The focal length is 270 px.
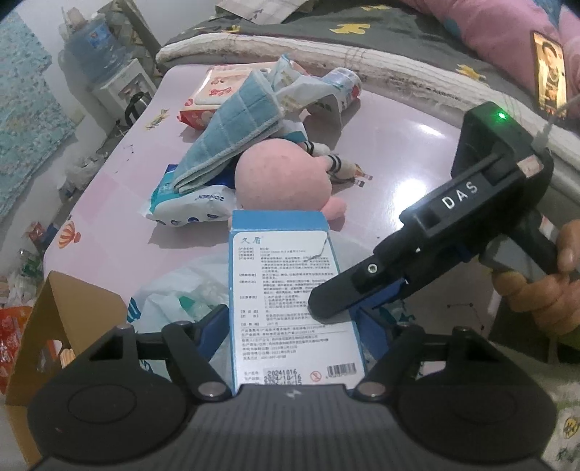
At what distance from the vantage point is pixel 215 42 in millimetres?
410

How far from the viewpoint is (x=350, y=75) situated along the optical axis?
28.8 centimetres

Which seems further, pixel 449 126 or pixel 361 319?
pixel 449 126

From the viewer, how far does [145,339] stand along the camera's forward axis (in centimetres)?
8.4

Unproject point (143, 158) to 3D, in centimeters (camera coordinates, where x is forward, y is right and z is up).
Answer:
(41.2, -26.4, 15.8)

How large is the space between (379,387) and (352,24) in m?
0.591

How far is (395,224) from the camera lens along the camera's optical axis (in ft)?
0.866

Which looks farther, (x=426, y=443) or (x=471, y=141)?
(x=471, y=141)

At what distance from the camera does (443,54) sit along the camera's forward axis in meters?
0.315

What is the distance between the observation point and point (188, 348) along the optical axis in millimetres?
79

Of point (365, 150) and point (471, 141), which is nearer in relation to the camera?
point (471, 141)

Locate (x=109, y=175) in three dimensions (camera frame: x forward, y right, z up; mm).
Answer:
(427, -354, 139)

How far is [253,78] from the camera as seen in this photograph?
9.56 inches

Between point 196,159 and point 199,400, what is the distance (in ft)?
0.851

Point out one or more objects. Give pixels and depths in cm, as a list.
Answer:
- pink plush (283, 180): 23.9 cm
- blue towel (236, 123): 25.2 cm
- white plastic bag (170, 296): 17.6 cm
- open cardboard box (61, 304): 18.2 cm
- wipes pack (181, 210): 27.5 cm
- pink pack (214, 86): 34.7 cm

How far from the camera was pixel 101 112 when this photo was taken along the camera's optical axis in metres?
1.234

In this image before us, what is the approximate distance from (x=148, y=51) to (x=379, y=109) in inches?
65.75

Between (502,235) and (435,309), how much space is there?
0.104m
